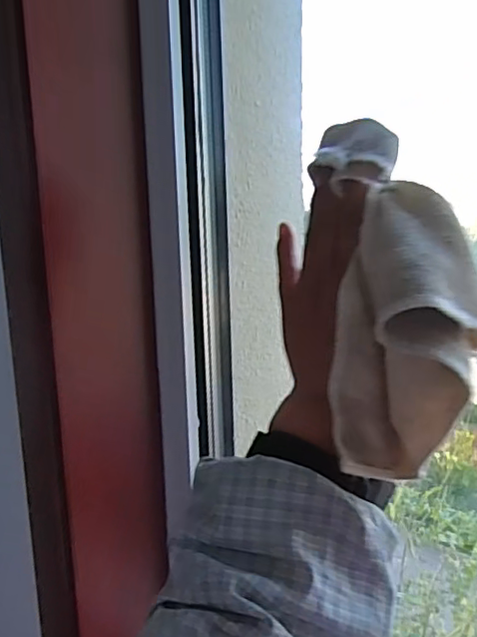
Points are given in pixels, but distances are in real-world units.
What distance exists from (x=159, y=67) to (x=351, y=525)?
0.391m

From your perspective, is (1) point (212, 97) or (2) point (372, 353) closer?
(2) point (372, 353)

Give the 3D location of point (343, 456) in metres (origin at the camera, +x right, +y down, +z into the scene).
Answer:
(0.054, 0.071, 0.293)

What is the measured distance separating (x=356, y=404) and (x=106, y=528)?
0.330m

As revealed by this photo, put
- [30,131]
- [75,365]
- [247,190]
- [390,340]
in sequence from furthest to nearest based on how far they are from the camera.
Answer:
1. [247,190]
2. [75,365]
3. [30,131]
4. [390,340]

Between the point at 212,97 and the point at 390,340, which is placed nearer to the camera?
the point at 390,340

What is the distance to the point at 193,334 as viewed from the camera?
0.522 metres

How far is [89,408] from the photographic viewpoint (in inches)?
20.06

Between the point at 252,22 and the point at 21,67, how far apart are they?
0.256 meters

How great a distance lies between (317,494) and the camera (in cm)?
28.1

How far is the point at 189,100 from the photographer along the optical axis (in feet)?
1.609

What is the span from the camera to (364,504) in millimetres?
290

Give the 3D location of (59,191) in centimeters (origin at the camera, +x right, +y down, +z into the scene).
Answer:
(-14.3, -10.2, 46.6)

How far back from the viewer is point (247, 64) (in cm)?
58.2

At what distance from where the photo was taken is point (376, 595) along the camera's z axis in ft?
0.912

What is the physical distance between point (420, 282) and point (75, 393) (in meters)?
0.326

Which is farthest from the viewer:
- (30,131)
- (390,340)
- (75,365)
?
(75,365)

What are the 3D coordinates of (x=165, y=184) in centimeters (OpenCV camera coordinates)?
(-6.3, -11.5, 49.7)

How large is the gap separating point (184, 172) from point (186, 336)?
5.64 inches

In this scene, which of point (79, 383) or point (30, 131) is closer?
point (30, 131)

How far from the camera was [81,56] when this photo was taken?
480 millimetres

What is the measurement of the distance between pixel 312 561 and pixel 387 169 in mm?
199

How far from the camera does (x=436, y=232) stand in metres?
0.295
